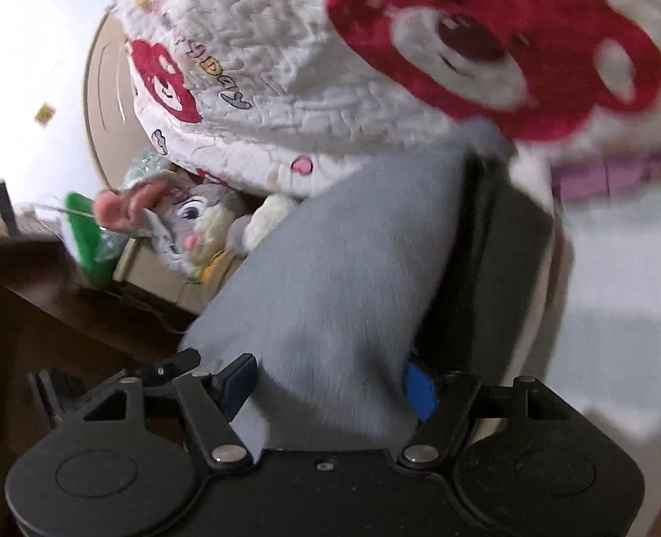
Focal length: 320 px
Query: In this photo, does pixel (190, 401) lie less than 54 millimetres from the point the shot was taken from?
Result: no
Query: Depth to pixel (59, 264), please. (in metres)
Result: About 0.572 metres from the camera.
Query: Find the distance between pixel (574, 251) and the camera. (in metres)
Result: 0.204 metres, roughly.
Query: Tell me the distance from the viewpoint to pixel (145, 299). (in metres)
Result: Estimated at 0.696 metres.
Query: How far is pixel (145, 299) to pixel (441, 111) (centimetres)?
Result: Straight line: 73.0 centimetres.
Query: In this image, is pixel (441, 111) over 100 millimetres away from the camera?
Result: yes
